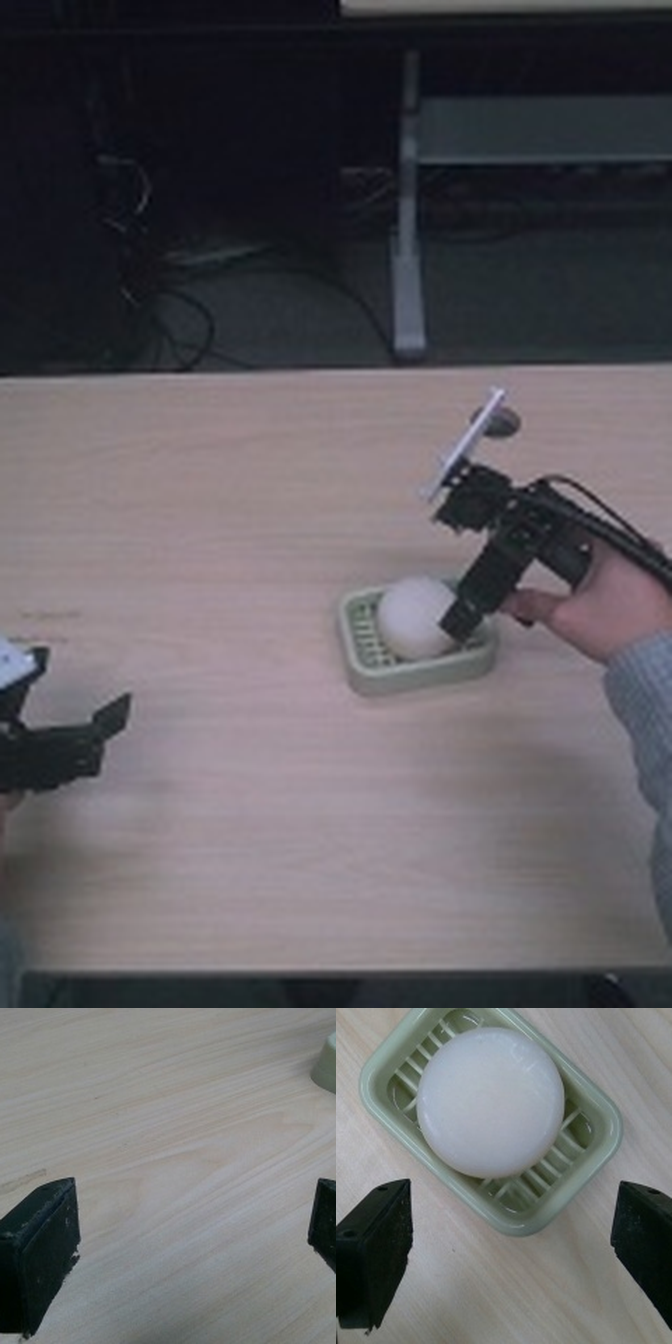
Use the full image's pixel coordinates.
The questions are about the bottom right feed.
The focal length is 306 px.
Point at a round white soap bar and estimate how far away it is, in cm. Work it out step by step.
Pixel: (490, 1098)
Opposite edges: (437, 1155), (543, 1049)
Size in the image = sqrt((543 - 437)**2 + (1155 - 1049)**2) = 150 px
Physical size ~ 6.4 cm
Depth = focal length * physical size / size in the image = 306 * 6.4 / 150 = 13.1 cm
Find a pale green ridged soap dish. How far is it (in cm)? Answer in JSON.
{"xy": [592, 1145], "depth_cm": 15.1}
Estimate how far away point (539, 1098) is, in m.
0.13
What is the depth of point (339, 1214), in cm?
18.8
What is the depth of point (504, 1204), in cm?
16.3
